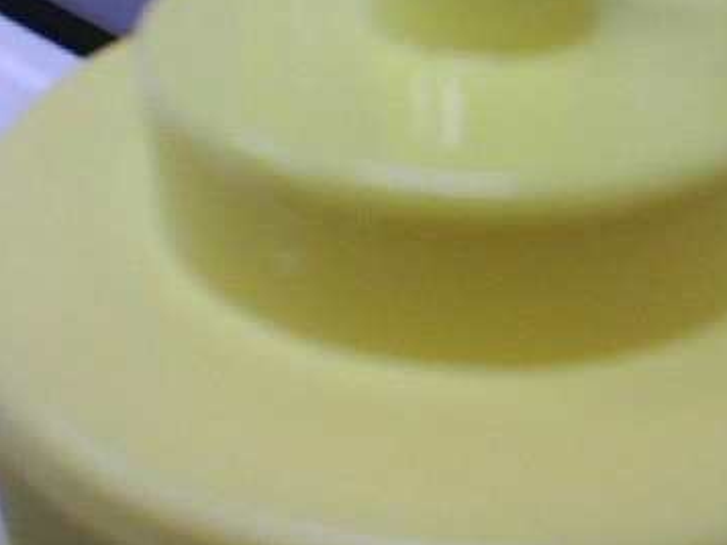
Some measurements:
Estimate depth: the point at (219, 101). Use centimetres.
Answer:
6.3
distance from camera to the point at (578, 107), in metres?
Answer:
0.062
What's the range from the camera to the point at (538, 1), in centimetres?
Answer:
6.4
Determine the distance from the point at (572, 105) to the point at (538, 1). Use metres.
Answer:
0.008
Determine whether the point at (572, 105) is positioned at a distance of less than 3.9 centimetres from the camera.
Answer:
No.
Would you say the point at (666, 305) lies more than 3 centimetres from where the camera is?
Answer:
Yes.
